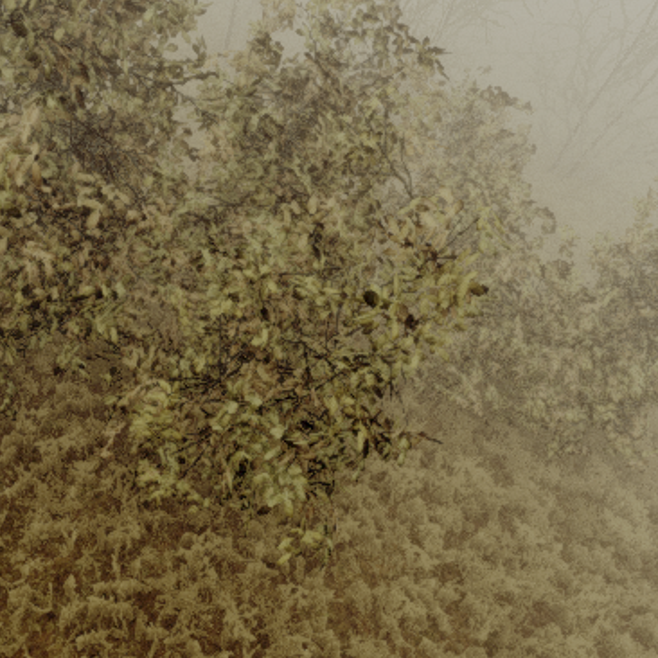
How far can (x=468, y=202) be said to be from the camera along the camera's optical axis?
843 centimetres

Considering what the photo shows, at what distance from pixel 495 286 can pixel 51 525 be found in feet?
22.5

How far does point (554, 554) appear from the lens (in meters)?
9.56

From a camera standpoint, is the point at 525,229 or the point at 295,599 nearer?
the point at 295,599

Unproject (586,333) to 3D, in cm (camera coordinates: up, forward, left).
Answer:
(3, 903, -360)

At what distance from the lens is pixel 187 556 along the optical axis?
746 cm

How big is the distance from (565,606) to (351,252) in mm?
6360

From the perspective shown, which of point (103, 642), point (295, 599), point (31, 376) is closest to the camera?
point (103, 642)

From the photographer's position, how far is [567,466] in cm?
1117

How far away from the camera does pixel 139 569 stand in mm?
7549

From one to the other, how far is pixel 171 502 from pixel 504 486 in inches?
215

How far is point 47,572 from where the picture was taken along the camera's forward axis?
7.13 m

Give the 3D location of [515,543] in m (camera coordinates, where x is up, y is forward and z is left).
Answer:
(-2.93, 9.14, -2.51)

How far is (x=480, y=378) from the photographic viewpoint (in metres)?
10.1

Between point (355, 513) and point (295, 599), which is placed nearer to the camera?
point (295, 599)

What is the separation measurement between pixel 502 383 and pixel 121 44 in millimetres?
8597

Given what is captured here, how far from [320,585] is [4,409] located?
4.76 m

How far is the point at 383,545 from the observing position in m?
8.92

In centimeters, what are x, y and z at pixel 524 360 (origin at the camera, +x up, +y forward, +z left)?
(-39, 955, -288)

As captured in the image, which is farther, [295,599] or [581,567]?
[581,567]

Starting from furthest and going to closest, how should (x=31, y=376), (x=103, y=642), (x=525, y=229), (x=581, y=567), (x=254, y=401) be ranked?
(x=525, y=229) → (x=581, y=567) → (x=31, y=376) → (x=103, y=642) → (x=254, y=401)

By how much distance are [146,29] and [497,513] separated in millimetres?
8434
